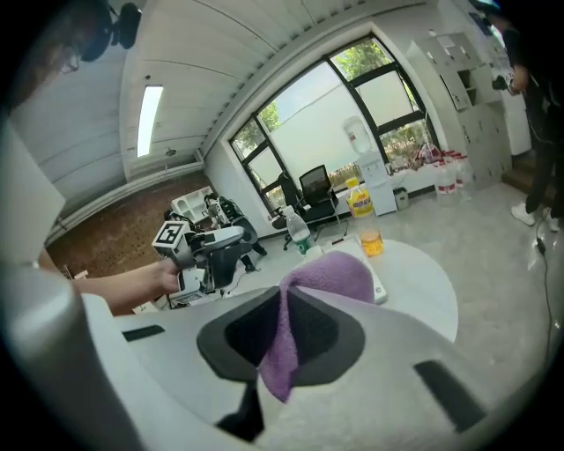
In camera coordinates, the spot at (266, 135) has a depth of 239.7cm.
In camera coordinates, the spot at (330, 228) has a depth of 212.3cm.
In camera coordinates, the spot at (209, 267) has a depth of 23.2cm.
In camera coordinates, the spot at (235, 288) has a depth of 187.1cm.
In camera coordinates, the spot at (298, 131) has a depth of 217.7cm.
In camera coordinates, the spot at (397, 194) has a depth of 142.5cm.
